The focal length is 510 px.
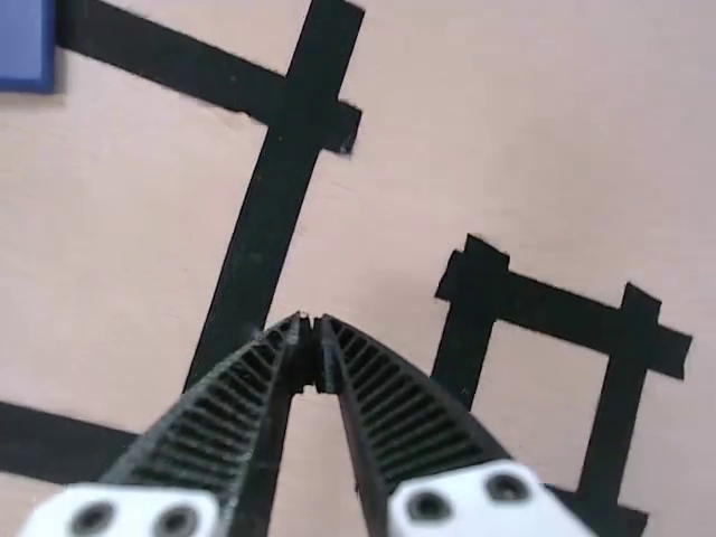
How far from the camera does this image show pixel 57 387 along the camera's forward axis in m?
0.153

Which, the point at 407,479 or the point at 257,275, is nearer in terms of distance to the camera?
the point at 407,479

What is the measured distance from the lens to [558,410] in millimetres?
192

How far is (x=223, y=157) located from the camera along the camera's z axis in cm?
16.9

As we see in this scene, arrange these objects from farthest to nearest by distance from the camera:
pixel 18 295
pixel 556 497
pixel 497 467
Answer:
pixel 556 497 > pixel 18 295 > pixel 497 467

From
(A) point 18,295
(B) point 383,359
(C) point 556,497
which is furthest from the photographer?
(C) point 556,497

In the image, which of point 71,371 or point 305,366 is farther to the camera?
point 71,371

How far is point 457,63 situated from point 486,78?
0.042ft

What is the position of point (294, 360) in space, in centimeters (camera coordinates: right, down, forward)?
(-1.3, 2.3, 11.9)

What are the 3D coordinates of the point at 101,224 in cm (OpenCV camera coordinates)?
(-7.8, -1.2, 15.9)

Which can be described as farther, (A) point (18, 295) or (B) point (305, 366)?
(A) point (18, 295)

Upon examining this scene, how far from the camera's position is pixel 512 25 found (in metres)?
0.197

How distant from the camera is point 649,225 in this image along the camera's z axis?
8.11 inches

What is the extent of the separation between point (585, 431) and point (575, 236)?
0.244ft

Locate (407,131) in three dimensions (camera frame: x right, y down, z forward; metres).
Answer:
(0.020, -0.048, 0.185)

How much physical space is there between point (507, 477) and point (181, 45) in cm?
15.9

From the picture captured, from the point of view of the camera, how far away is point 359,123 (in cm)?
18.1

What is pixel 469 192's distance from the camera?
18.9 centimetres

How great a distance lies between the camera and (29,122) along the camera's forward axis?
15.6 cm

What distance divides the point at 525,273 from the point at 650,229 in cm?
5.9

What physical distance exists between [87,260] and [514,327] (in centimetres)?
14.7

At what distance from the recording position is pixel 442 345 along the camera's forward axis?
18.3 centimetres

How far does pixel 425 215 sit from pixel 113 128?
0.108 m
